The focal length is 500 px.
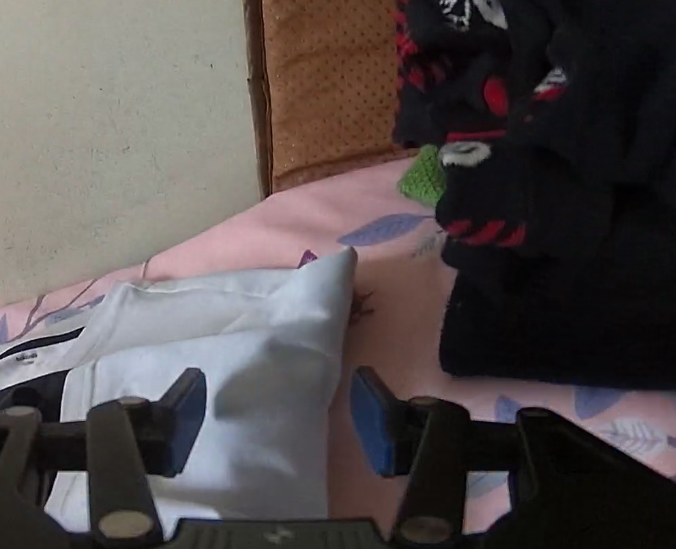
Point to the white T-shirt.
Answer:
(254, 367)

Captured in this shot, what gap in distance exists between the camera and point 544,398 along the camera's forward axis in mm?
153

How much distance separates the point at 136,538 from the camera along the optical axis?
0.171 ft

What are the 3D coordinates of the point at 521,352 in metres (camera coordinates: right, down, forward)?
(0.059, 0.025, 0.154)

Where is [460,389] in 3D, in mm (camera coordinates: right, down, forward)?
(43, 40, 170)

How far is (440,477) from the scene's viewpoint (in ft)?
0.234

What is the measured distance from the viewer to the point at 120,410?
8.6cm

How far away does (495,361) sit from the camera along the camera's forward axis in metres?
0.157

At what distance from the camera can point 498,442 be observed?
8.6 cm

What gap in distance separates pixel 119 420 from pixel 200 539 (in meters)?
0.037

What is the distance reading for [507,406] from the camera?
157 millimetres

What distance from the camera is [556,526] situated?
0.183 ft
